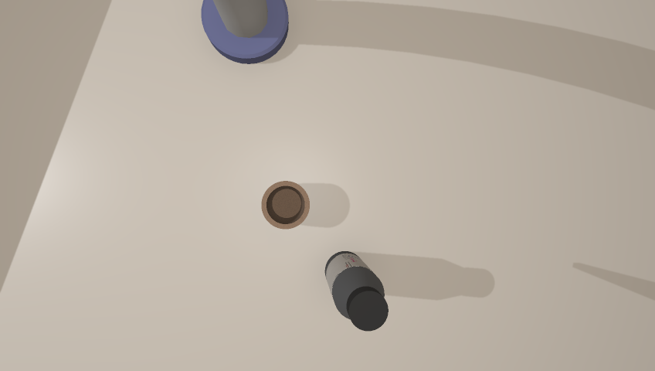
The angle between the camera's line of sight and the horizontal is 85°.
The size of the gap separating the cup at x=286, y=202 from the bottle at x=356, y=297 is 2.1 inches.
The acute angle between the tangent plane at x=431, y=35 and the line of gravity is 90°.
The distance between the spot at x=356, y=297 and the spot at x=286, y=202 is 6.1 inches.
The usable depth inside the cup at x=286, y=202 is 1.5 inches.
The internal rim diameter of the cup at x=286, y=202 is 1.5 inches.
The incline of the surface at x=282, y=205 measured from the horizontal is 0°.
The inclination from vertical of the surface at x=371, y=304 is 90°.
